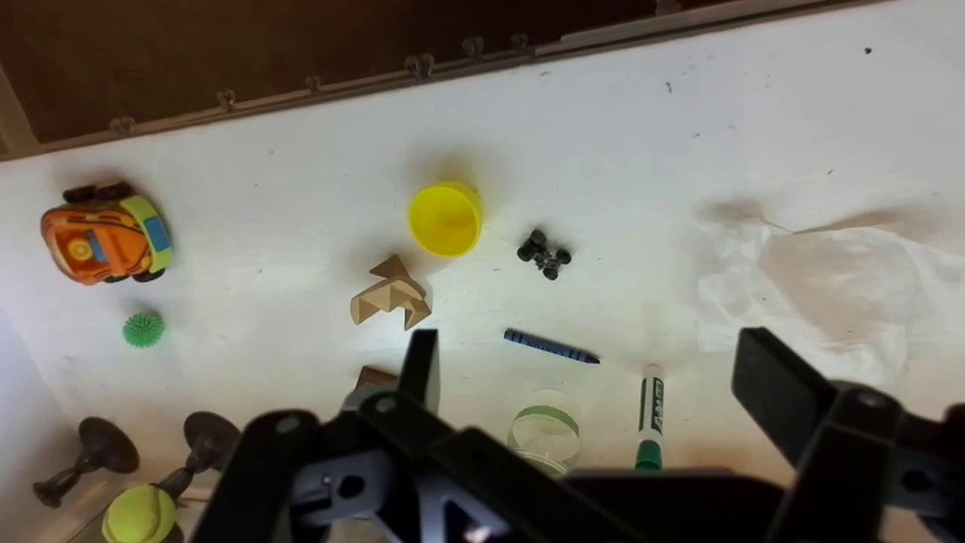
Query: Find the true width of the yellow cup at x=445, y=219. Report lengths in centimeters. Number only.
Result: 5.9
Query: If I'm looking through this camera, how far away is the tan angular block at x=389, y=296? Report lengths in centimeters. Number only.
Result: 46.5
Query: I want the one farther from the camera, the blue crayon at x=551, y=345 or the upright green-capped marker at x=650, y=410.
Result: blue crayon
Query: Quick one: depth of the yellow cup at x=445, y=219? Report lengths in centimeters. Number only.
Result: 43.7
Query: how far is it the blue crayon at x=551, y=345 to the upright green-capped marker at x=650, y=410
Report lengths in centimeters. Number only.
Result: 10.6
